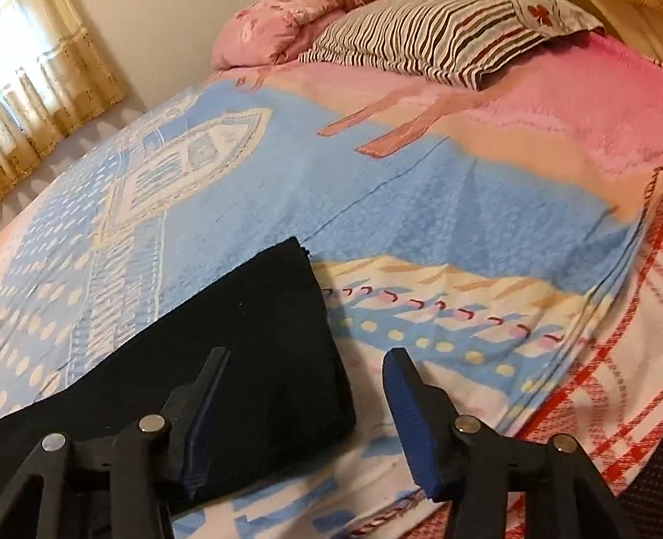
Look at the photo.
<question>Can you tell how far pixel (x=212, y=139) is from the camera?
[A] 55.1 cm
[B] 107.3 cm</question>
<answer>A</answer>
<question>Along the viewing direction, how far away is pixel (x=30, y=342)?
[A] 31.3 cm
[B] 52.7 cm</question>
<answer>A</answer>
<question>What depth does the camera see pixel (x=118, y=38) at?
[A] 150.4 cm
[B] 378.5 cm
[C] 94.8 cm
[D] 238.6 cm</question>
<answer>A</answer>
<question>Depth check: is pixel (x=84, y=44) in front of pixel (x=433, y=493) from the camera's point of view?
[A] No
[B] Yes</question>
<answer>A</answer>
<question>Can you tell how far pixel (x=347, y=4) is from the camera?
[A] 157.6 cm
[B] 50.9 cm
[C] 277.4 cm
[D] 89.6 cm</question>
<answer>D</answer>
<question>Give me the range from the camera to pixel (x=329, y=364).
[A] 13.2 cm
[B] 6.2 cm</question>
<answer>A</answer>
